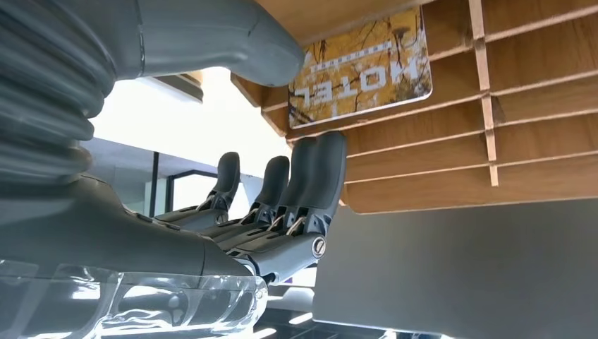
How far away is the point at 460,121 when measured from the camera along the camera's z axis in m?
0.160

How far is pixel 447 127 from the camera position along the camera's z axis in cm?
16.3

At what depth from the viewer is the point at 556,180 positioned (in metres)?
0.176

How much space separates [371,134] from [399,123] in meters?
0.017

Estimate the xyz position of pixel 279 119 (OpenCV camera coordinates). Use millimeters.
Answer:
(-10, -26, 169)

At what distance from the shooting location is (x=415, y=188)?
0.703ft

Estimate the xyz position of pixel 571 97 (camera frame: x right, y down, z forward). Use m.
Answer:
(0.118, -0.030, 0.135)

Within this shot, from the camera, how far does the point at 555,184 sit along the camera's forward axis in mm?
177

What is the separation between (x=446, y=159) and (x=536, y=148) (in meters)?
0.043

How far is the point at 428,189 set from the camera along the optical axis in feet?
0.689

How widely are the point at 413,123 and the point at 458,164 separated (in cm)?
3.7

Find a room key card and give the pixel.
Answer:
[361, 66]

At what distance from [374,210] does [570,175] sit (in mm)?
114

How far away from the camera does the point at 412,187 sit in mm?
215

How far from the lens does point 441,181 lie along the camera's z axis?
0.676 ft
